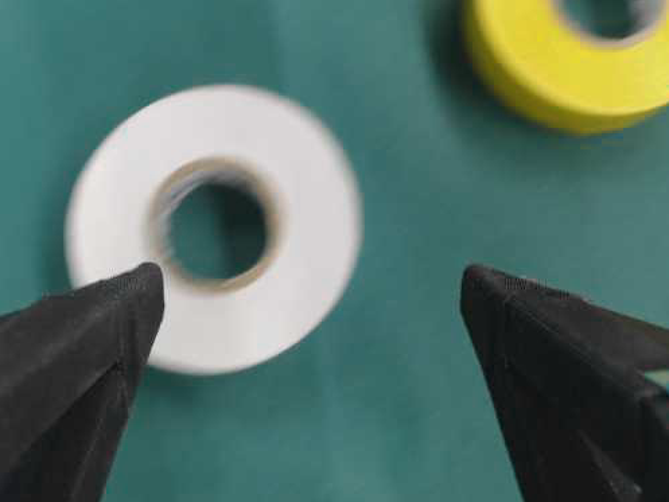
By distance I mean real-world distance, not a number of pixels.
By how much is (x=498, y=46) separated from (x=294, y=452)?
12.7cm

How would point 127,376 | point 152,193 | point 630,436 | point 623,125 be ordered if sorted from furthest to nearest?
point 623,125
point 152,193
point 127,376
point 630,436

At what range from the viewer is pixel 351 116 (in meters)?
0.25

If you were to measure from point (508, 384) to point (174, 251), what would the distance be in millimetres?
126

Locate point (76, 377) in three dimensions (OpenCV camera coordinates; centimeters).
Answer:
(-3.7, 1.8, 12.2)

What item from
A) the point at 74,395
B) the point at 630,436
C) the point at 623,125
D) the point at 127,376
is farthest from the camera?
the point at 623,125

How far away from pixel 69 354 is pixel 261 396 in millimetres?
123

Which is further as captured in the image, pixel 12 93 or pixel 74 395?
pixel 12 93

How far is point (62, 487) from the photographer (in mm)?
127

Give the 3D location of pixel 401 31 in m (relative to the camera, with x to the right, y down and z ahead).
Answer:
(0.020, -0.066, 0.260)

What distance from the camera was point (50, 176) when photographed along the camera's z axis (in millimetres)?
242

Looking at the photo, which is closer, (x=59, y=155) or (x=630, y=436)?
(x=630, y=436)

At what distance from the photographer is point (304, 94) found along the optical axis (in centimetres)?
25.4

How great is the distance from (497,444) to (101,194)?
129mm

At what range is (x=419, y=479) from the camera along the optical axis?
0.24 meters

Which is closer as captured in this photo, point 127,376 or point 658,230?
point 127,376

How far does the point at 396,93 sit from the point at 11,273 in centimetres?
12.3

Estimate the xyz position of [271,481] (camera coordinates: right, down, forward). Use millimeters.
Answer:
(-17, 63, 234)

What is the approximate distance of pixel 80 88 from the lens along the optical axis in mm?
247

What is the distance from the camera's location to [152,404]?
23.4 centimetres

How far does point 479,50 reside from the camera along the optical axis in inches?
9.97

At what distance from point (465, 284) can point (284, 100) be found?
4.30 inches

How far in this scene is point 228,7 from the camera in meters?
0.26
